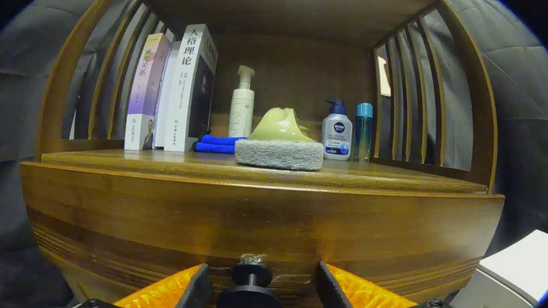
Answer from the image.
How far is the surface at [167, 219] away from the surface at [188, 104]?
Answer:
232 mm
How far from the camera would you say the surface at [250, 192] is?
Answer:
138 mm
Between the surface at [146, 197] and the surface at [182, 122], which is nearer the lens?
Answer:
The surface at [146, 197]
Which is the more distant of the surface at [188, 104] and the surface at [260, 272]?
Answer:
The surface at [188, 104]
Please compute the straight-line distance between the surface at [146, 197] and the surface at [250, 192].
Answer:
77 mm
